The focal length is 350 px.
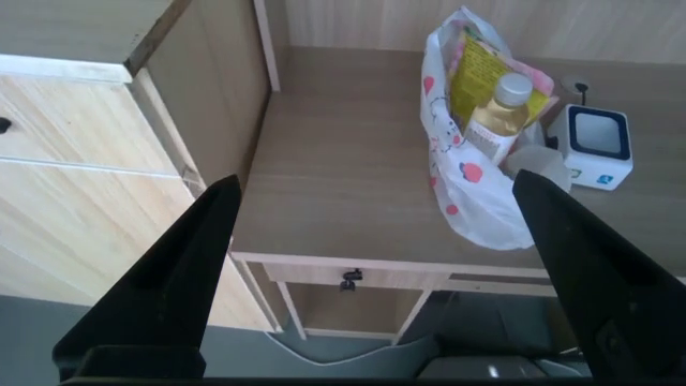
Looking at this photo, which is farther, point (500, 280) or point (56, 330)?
point (56, 330)

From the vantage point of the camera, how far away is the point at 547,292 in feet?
1.92

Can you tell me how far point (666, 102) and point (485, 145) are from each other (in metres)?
0.48

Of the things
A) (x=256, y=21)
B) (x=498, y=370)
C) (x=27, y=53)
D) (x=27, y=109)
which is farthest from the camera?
(x=498, y=370)

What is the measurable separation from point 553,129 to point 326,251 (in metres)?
0.42

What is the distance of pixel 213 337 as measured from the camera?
3.577ft

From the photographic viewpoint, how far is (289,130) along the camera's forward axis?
1.992ft

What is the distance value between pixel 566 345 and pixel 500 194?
0.87m

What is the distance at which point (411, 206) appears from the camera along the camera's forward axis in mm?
526

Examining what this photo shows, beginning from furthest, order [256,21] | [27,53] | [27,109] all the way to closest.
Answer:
1. [256,21]
2. [27,109]
3. [27,53]

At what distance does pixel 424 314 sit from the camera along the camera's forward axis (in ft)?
3.73

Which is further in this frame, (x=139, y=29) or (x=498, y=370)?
(x=498, y=370)

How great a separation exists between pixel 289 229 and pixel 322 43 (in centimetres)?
43.4

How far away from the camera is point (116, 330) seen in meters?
0.07

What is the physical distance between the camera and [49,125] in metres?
0.36

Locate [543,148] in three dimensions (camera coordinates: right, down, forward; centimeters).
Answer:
(28.0, -7.4, 49.7)

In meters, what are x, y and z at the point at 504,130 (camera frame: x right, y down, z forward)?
(0.199, -0.088, 0.442)

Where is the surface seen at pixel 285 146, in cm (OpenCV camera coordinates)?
(-9.7, -9.0, 58.6)

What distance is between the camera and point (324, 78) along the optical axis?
68.5 centimetres

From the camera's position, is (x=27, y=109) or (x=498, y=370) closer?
(x=27, y=109)

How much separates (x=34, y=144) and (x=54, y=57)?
0.511 ft

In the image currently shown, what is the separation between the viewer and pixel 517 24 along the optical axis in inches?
26.53

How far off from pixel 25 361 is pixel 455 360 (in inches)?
49.85
